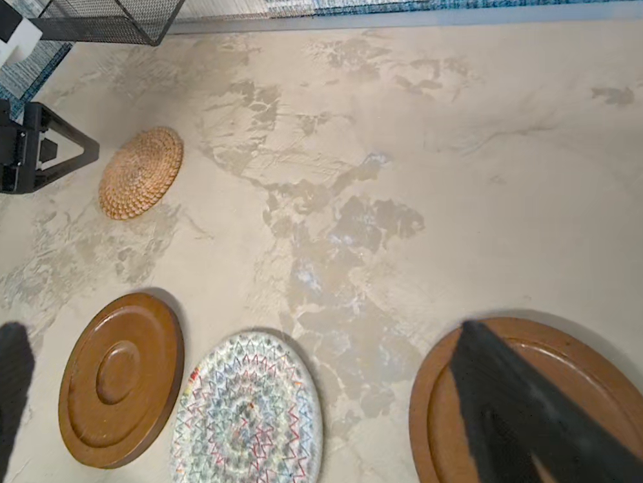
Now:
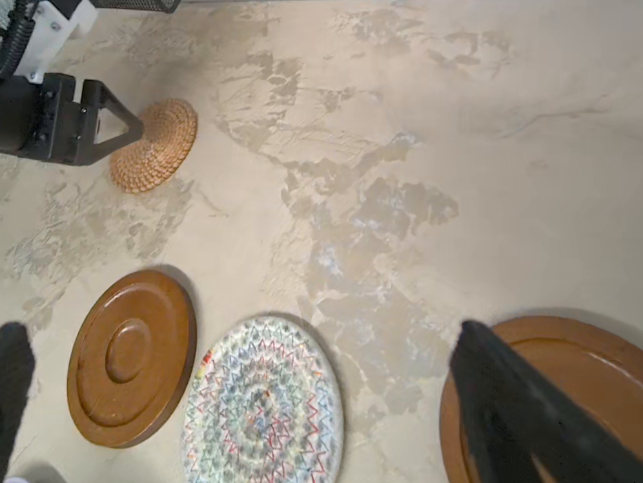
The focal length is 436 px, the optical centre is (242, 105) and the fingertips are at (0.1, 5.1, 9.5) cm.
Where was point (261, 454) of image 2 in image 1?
[246, 463]
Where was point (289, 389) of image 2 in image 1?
[272, 400]
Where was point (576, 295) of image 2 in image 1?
[528, 297]
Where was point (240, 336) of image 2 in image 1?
[225, 352]
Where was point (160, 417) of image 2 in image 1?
[149, 435]
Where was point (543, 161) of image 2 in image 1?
[500, 176]
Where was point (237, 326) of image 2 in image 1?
[223, 343]
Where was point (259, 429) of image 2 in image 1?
[244, 440]
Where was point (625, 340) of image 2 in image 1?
[570, 335]
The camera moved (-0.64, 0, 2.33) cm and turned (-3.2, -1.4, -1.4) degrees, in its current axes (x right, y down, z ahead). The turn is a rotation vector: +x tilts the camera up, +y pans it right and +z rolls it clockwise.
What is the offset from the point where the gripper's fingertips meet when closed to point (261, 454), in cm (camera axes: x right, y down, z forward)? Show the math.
Match in image 1: (246, 463)
Lens distortion: small
Corrected for the turn = (246, 463) rotated by (3.2, 1.4, 1.4) degrees = (248, 424)
Shift in y = 424 - 454 = -30 px
Pixels from centre = 424 - 105 = 319 px
Depth = (focal length × move down - pixels from centre × move ahead) / shift = (436 × 0 - 319 × 2.33) / (-30) = (0 - 743.27) / (-30) = -743.27 / (-30) = 24.8 cm
Right of the camera ≈ 1.1 cm
Down from the camera ≈ 18.5 cm
Offset = (right, down, depth) - fingertips = (1.1, 18.5, 24.8) - (0.1, 5.1, 9.5) = (1.0, 13.4, 15.3) cm
Between the fingers? no
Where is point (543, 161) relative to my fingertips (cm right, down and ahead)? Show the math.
Match in image 1: (500, 176)
Lens distortion: small
Corrected for the turn = (500, 176) rotated by (3.2, 1.4, 1.4) degrees = (511, 159)
Shift in x = 511 - 543 = -32 px
Pixels from centre = 511 - 242 = 269 px
Depth = (focal length × move right - pixels from centre × move ahead) / shift = (436 × (-0.64) - 269 × 2.33) / (-32) = (-279.04 - 626.77) / (-32) = -905.81 / (-32) = 28.3 cm
Right of the camera ≈ 19.6 cm
Down from the camera ≈ 3.4 cm
Offset = (right, down, depth) - fingertips = (19.6, 3.4, 28.3) - (0.1, 5.1, 9.5) = (19.5, -1.7, 18.8) cm
Between the fingers? no
